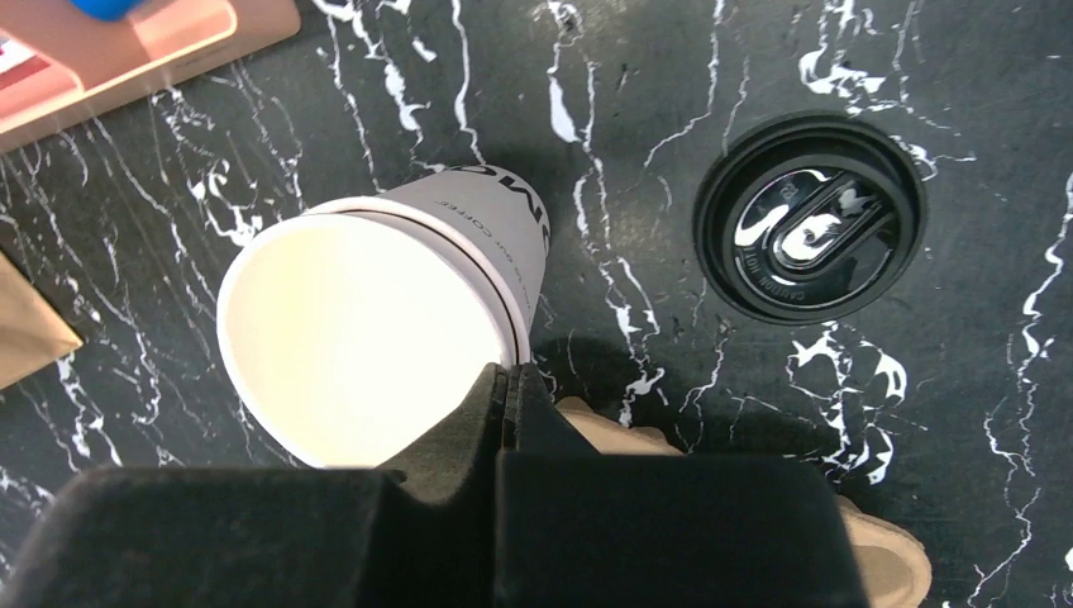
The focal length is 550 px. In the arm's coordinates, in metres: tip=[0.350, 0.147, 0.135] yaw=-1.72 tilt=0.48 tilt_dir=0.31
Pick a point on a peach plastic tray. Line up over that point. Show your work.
Peach plastic tray: at (117, 60)
Going straight down, the gripper lands at: (576, 238)
Offset right in the image ≈ -0.201 m
Offset up in the image ≈ 0.078 m
Image right, in the arm's axes = (cos(yaw), sin(yaw)) = (cos(-1.72), sin(-1.72)) = (-0.149, -0.989)
Image up, in the arm's axes = (-sin(yaw), cos(yaw)) = (0.989, -0.149)
Move = offset right * image right + offset up * image up = -0.201 * (-0.149, -0.989) + 0.078 * (0.989, -0.149) = (0.107, 0.187) m
Goal = tip + move = (0.350, 0.147) + (0.107, 0.187) = (0.457, 0.334) m
Distance to move = sqrt(0.107^2 + 0.187^2) = 0.215 m
Lined up already (within 0.02 m)? 0.215 >= 0.02, so no
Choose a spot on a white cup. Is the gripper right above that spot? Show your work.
White cup: at (377, 291)
Going straight down, the gripper lands at: (576, 238)
Offset right in the image ≈ -0.040 m
Offset up in the image ≈ 0.017 m, ignoring height (the point only appears below the landing spot because of the viewpoint)
Image right, in the arm's axes = (cos(yaw), sin(yaw)) = (cos(-1.72), sin(-1.72)) = (-0.149, -0.989)
Image up, in the arm's axes = (-sin(yaw), cos(yaw)) = (0.989, -0.149)
Move = offset right * image right + offset up * image up = -0.040 * (-0.149, -0.989) + 0.017 * (0.989, -0.149) = (0.023, 0.037) m
Goal = tip + move = (0.350, 0.147) + (0.023, 0.037) = (0.373, 0.184) m
Distance to move = sqrt(0.023^2 + 0.037^2) = 0.044 m
Lined up (within 0.02 m)? 0.044 >= 0.02, so no
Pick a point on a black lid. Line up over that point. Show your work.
Black lid: at (810, 203)
Going straight down, the gripper lands at: (576, 238)
Offset right in the image ≈ 0.093 m
Offset up in the image ≈ 0.026 m
Image right, in the arm's axes = (cos(yaw), sin(yaw)) = (cos(-1.72), sin(-1.72)) = (-0.149, -0.989)
Image up, in the arm's axes = (-sin(yaw), cos(yaw)) = (0.989, -0.149)
Move = offset right * image right + offset up * image up = 0.093 * (-0.149, -0.989) + 0.026 * (0.989, -0.149) = (0.012, -0.096) m
Goal = tip + move = (0.350, 0.147) + (0.012, -0.096) = (0.362, 0.051) m
Distance to move = sqrt(0.012^2 + (-0.096)^2) = 0.097 m
Lined up already (within 0.02 m)? 0.097 >= 0.02, so no
